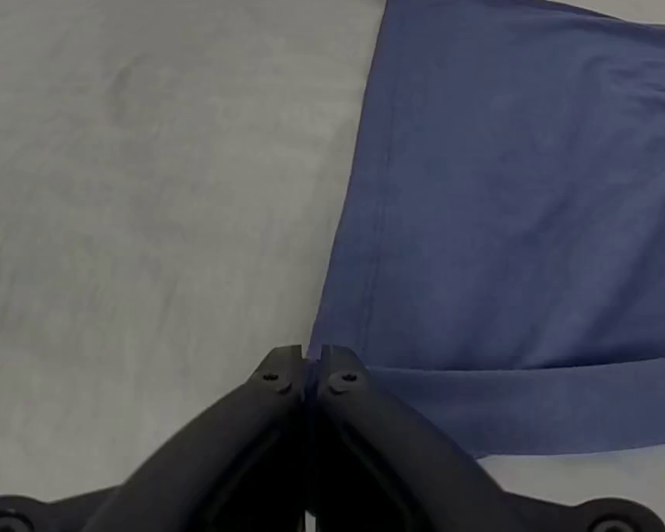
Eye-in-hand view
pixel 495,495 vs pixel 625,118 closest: pixel 495,495
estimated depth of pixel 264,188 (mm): 233
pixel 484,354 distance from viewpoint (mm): 174
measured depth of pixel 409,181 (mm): 230
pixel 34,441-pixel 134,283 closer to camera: pixel 34,441
